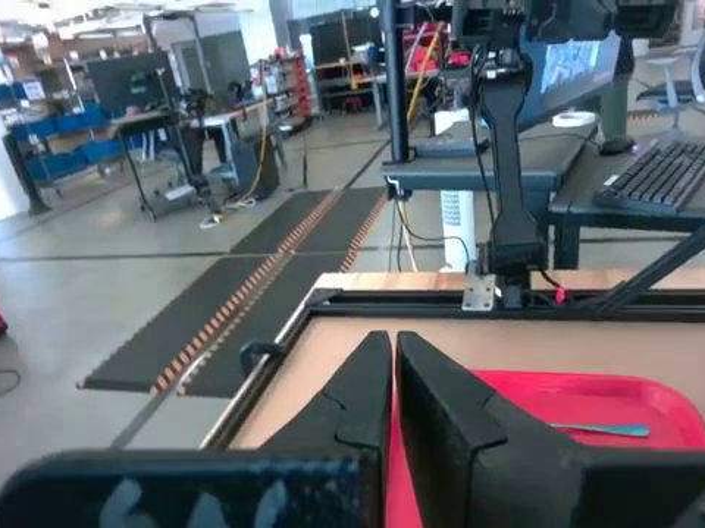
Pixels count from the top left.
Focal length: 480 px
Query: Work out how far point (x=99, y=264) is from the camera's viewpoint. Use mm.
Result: It's about 4401mm away.
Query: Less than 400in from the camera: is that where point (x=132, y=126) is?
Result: yep
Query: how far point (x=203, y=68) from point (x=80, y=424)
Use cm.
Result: ~476.4cm
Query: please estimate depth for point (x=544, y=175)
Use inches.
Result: Looks like 52.3in.
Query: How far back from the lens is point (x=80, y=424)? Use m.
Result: 2.332m from the camera.
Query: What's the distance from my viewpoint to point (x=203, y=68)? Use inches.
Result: Approximately 229.3in.
